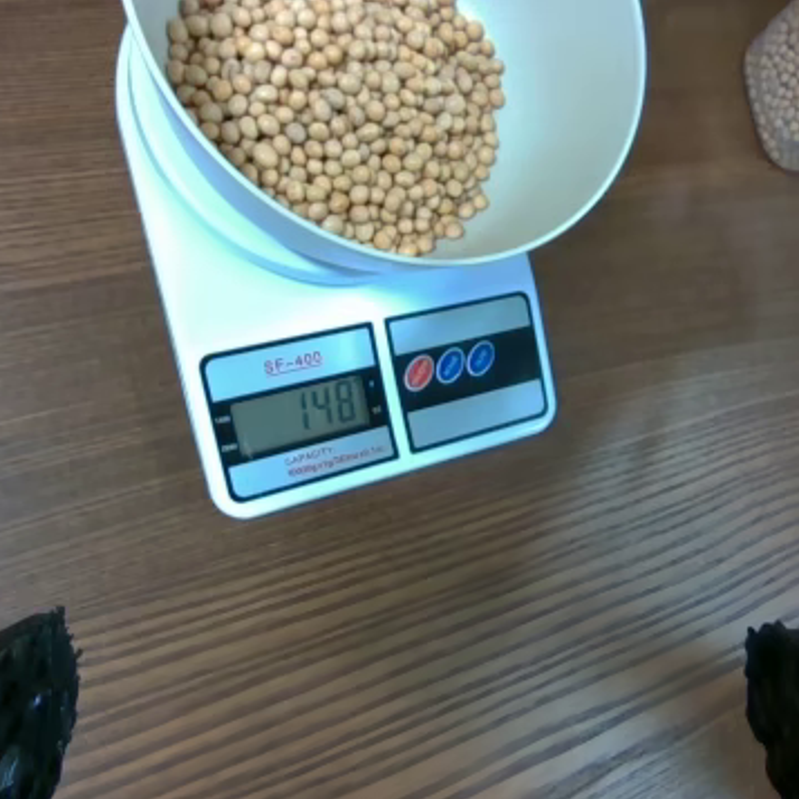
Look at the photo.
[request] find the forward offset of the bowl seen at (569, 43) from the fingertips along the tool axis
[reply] Roughly 23.0 cm
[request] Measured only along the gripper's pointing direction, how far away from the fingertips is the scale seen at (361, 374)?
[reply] Roughly 19.0 cm
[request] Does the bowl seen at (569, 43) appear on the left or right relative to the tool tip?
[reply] Right
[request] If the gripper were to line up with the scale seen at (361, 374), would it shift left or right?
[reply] Left
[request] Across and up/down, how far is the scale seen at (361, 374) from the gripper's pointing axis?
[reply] Left: 2.7 cm and down: 4.4 cm
